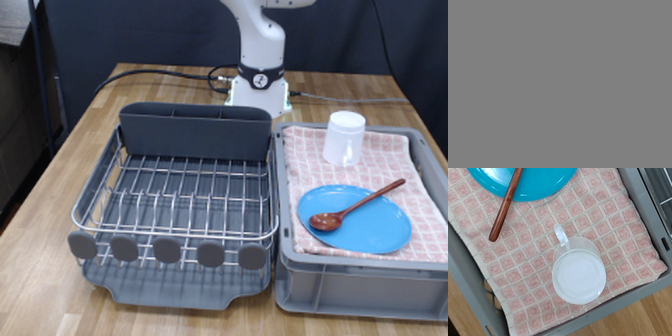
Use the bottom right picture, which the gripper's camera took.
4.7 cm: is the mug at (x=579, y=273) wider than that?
Yep.
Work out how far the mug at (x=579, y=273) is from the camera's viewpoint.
31.3 cm.
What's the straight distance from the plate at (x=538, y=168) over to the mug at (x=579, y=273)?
16.0 cm.
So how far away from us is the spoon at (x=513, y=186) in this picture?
35.6 cm.
